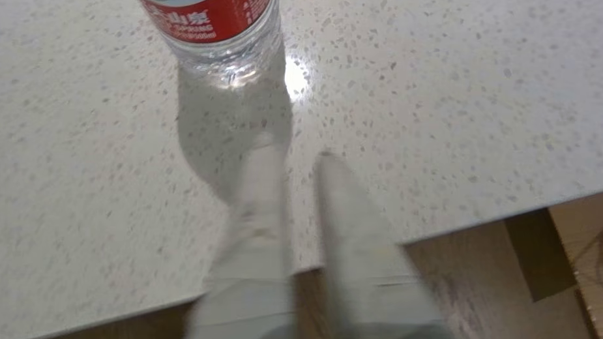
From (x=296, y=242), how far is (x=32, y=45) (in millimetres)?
203

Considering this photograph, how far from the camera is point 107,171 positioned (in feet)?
0.762

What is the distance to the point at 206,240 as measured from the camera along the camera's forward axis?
22.3cm

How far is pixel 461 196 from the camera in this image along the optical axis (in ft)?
0.718

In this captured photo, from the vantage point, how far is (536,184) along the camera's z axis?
8.59 inches

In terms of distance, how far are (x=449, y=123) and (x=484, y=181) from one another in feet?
0.113

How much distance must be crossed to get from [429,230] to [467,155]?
0.043 metres

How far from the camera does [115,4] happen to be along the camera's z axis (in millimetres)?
249

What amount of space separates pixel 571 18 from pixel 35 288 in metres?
0.326

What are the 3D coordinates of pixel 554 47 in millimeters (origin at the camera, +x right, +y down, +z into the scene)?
(130, -62, 230)

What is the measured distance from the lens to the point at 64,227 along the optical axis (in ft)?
0.748

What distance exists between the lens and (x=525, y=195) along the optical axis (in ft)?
0.713

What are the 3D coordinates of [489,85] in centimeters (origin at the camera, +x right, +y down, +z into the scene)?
(9.7, -4.3, 22.8)

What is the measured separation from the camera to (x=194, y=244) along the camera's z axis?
223mm
